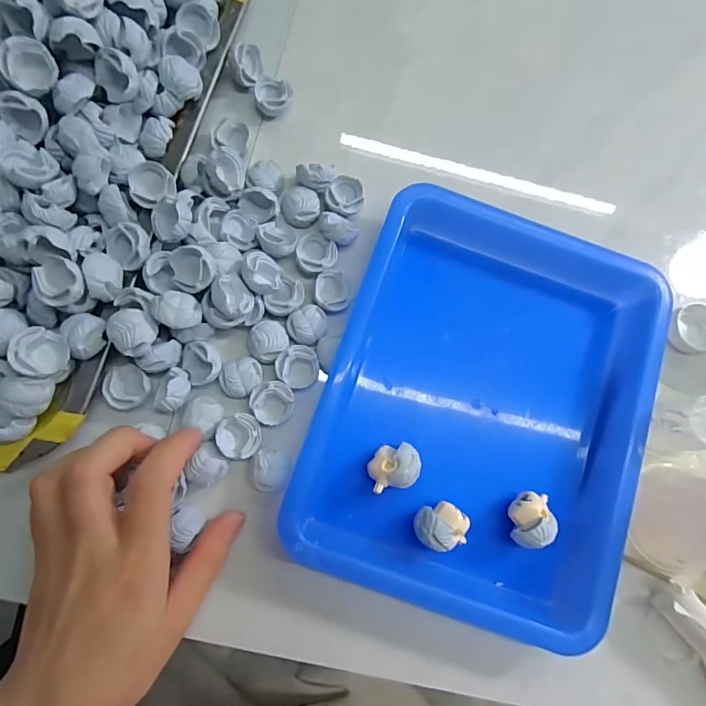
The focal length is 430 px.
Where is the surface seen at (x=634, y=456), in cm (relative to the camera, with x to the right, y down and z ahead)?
(15.2, 5.6, 23.6)

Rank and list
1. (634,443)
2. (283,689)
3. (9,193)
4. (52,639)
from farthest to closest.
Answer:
(283,689) > (634,443) > (9,193) > (52,639)

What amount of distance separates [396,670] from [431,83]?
1.210 ft

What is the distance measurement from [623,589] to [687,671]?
52mm

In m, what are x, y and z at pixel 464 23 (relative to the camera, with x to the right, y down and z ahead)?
(0.080, -0.236, 0.316)

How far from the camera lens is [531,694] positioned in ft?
0.783

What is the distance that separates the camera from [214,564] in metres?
0.218

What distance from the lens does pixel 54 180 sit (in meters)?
0.216

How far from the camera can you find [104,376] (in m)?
0.231

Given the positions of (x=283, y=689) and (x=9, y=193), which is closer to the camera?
(x=9, y=193)

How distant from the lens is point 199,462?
22.7 cm

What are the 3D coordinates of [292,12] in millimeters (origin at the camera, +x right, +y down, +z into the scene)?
(-42, -234, 301)

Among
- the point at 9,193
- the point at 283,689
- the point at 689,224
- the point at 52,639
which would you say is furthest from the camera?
the point at 689,224

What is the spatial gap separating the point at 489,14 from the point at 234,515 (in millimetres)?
377

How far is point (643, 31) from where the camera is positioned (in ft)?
1.084

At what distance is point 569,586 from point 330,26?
1.252ft

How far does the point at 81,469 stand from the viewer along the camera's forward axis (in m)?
0.182

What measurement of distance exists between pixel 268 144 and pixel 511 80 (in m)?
0.177

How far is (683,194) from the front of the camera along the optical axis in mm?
309

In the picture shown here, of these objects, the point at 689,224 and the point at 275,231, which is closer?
the point at 275,231

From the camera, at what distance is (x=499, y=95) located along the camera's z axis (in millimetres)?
306

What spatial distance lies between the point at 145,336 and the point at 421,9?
30.0 centimetres

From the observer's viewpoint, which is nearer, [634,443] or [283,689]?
[634,443]
